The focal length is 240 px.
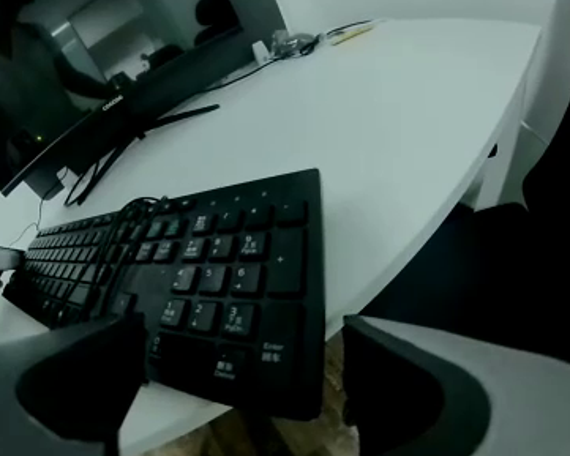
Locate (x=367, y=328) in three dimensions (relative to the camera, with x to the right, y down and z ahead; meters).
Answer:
(0.027, 0.033, 0.076)

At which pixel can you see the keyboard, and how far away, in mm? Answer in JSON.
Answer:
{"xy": [204, 272], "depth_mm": 122}

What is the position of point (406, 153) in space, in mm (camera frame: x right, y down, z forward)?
(96, -55, 175)

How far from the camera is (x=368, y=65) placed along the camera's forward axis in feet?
1.03

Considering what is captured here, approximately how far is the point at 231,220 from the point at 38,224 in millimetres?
591

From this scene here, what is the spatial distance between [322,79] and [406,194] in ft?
0.88

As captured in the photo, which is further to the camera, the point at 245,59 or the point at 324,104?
the point at 245,59

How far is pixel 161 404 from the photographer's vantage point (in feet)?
0.36

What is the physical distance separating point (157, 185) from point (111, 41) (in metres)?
0.31

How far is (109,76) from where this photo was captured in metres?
0.31

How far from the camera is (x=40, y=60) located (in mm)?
216

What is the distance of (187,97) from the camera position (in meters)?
0.50

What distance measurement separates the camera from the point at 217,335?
10.0cm

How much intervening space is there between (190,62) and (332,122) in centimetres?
44.0

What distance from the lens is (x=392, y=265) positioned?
131mm

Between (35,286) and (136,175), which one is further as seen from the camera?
(136,175)

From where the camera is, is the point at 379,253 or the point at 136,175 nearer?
the point at 379,253

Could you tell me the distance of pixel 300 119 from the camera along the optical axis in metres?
0.26
